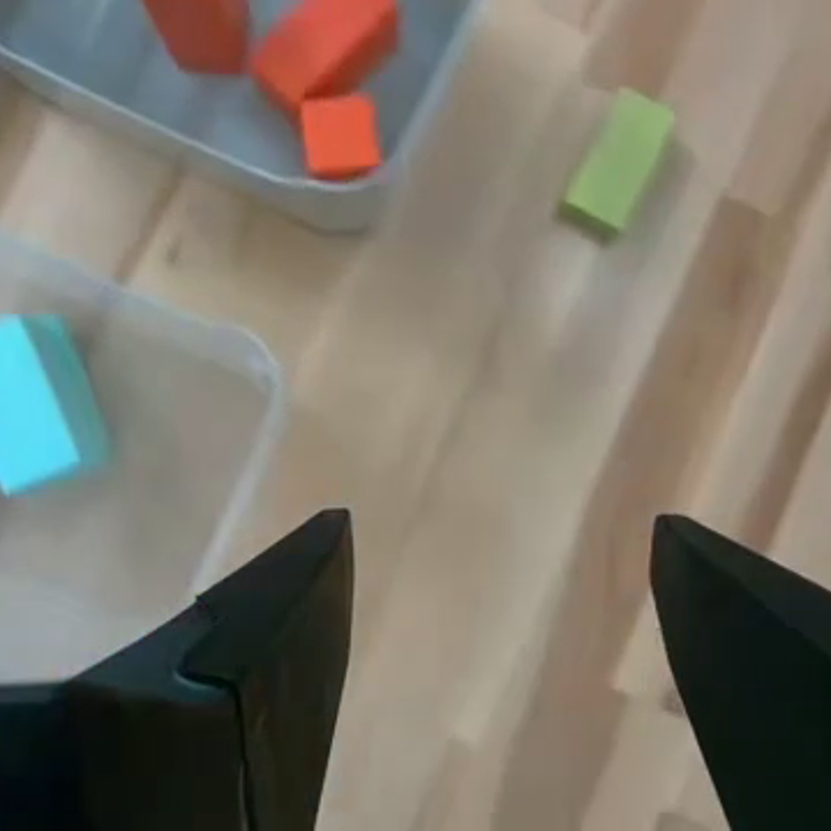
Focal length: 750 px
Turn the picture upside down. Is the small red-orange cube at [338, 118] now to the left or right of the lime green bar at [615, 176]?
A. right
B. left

A

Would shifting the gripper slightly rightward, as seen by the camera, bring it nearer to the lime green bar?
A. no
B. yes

B

